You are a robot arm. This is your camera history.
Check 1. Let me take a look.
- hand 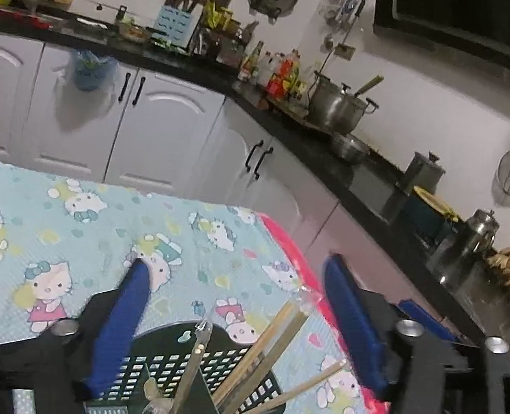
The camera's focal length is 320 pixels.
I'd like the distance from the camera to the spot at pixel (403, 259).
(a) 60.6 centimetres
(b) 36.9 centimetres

a

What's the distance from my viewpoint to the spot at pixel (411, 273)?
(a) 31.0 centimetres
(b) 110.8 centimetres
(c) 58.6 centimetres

c

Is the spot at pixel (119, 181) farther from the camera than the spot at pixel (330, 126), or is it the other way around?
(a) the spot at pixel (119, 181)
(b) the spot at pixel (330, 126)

a

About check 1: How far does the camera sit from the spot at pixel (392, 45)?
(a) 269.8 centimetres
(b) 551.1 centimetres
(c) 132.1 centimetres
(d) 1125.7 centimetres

c

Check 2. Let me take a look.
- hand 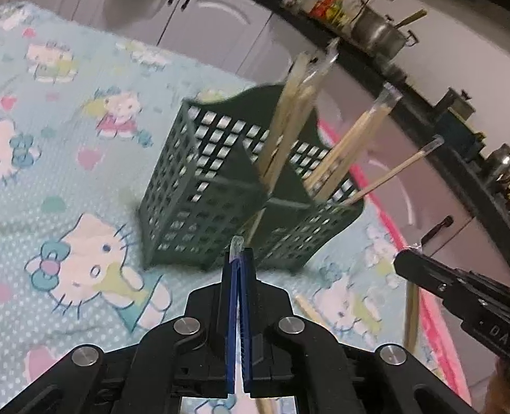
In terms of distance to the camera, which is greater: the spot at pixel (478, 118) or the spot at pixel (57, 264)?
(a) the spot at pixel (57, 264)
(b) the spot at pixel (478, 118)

b

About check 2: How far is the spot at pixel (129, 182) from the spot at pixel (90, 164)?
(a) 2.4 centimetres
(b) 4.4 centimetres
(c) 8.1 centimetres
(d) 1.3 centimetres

b

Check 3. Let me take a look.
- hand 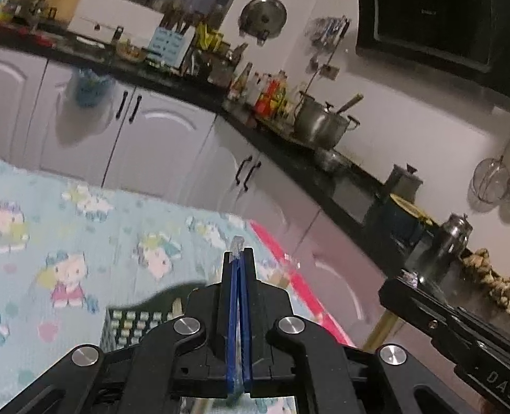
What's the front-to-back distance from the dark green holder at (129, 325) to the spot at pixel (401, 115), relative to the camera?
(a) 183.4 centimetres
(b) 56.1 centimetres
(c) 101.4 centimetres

c

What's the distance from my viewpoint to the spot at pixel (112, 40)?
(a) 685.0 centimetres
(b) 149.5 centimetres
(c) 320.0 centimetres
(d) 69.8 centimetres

b

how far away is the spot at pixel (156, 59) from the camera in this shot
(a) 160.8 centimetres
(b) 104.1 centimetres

a

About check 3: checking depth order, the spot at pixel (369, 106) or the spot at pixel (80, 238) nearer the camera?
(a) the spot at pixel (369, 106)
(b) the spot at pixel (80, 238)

b

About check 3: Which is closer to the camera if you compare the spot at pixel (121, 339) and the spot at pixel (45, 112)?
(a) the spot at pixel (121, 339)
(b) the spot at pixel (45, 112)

a

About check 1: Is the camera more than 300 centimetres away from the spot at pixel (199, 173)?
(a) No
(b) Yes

a

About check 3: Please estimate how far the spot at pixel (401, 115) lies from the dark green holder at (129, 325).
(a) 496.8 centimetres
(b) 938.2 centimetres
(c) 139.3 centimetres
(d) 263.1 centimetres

c

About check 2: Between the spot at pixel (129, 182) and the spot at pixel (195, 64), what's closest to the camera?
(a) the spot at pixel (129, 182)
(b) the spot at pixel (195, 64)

a

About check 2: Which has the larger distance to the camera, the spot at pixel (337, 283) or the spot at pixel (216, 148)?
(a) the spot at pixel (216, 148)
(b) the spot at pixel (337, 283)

b

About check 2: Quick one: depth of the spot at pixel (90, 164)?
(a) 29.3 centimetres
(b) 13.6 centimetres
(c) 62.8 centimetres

a

